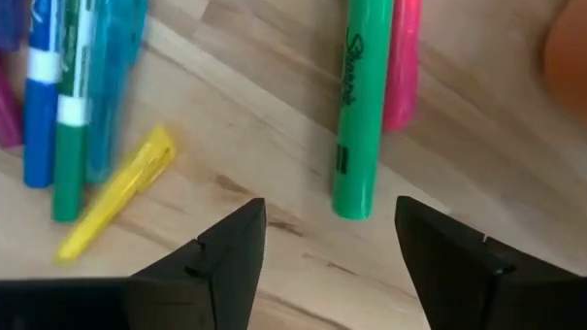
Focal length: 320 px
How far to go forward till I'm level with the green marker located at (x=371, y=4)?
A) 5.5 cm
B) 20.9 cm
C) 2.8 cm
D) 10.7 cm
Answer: C)
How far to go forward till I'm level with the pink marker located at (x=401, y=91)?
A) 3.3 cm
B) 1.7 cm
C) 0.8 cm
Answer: A)
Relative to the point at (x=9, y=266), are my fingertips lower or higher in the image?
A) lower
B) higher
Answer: B)
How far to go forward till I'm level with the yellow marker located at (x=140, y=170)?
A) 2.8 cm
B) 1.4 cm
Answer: A)
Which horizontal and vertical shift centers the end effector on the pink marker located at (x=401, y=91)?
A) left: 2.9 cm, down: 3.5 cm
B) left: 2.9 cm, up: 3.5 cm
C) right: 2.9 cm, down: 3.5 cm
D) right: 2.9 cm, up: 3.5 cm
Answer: D)
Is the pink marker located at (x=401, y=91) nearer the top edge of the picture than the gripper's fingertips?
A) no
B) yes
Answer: B)
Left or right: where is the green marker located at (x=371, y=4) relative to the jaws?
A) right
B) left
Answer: A)
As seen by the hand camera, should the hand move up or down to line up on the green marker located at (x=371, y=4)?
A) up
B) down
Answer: A)
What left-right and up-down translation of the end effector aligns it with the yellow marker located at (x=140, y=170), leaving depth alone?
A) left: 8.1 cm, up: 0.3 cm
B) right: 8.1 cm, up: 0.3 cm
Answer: A)
